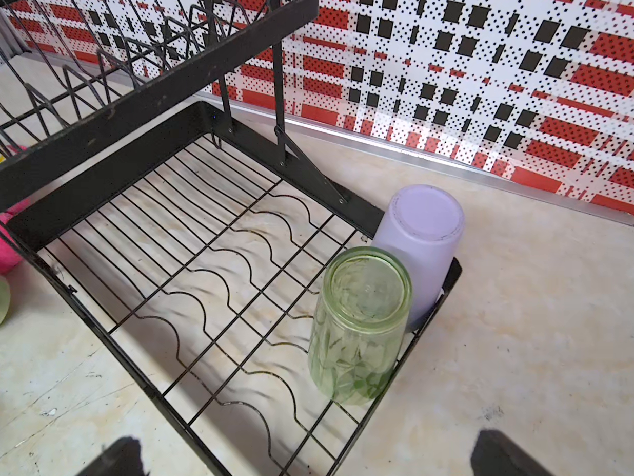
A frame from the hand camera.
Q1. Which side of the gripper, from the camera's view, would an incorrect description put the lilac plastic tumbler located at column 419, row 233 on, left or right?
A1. left

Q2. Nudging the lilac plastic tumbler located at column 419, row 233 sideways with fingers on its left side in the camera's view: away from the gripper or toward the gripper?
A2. away from the gripper

